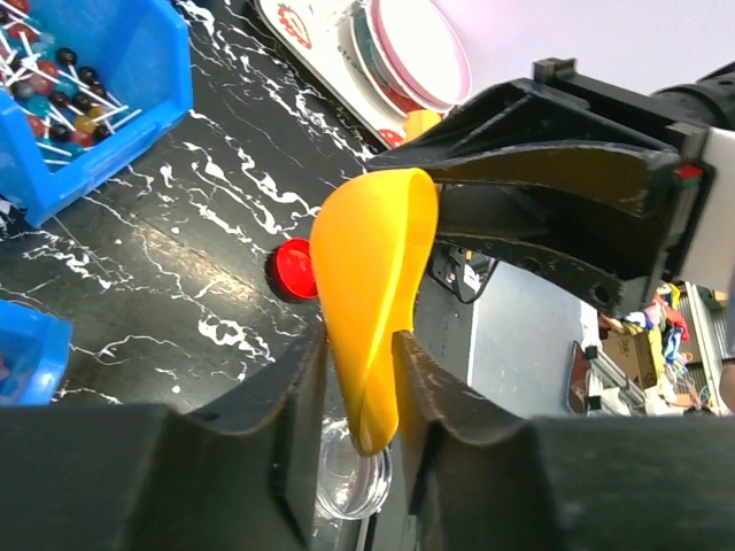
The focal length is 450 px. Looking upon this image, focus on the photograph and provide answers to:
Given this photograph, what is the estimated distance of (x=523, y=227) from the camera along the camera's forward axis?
202 millimetres

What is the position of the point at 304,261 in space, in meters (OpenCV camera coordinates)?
(-0.068, -0.020, 0.476)

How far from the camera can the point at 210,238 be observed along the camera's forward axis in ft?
1.35

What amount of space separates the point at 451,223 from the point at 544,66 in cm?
8.1

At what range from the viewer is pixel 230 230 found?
429 millimetres

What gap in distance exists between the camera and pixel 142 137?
33.8cm

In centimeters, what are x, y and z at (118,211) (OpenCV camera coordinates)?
(-20.4, -5.5, 36.1)

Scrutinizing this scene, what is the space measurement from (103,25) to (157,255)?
179 millimetres

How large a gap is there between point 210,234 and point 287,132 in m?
0.18

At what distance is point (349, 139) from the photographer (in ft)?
1.96

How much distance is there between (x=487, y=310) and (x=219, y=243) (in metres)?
0.45

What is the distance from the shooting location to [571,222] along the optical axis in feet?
0.65

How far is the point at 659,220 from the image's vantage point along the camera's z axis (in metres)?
0.16

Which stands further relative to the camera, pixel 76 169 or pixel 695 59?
pixel 695 59

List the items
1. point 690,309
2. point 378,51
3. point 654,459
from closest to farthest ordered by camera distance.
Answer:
point 654,459, point 378,51, point 690,309

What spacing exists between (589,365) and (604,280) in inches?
33.58

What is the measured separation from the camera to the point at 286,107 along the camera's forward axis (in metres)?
0.53

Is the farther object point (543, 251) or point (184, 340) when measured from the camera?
point (184, 340)

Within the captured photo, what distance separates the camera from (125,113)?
14.74 inches

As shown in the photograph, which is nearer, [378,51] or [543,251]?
[543,251]

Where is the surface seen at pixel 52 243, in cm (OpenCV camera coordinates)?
(-23.0, -2.6, 32.2)

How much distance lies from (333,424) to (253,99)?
1.188ft

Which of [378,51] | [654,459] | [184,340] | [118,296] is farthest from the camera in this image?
[378,51]
